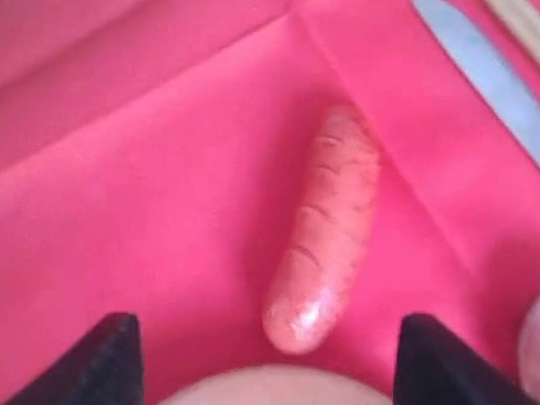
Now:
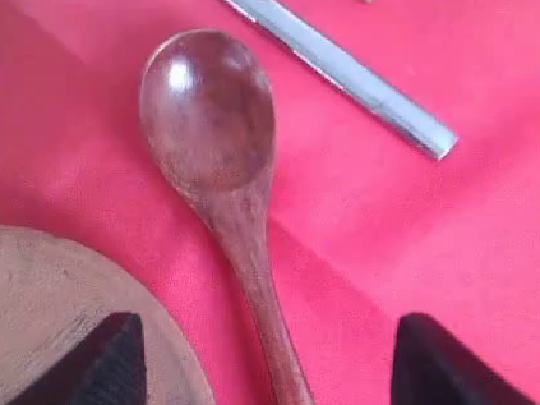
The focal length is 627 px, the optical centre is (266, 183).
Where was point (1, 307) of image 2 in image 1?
out of view
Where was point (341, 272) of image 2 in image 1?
out of view
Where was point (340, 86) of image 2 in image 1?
out of view
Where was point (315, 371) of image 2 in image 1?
out of view
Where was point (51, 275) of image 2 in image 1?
out of view
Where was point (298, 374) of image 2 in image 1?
out of view
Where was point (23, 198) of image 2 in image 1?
[373, 359]
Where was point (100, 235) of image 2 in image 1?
out of view
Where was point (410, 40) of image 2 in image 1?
out of view
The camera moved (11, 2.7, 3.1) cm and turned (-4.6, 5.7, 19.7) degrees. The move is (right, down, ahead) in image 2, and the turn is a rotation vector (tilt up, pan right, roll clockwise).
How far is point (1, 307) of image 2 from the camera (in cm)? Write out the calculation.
In image 1: out of view, so can't triangulate
Estimated depth ≈ 19.2 cm
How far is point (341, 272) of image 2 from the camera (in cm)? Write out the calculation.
In image 1: out of view, so can't triangulate
Estimated depth ≈ 18.8 cm
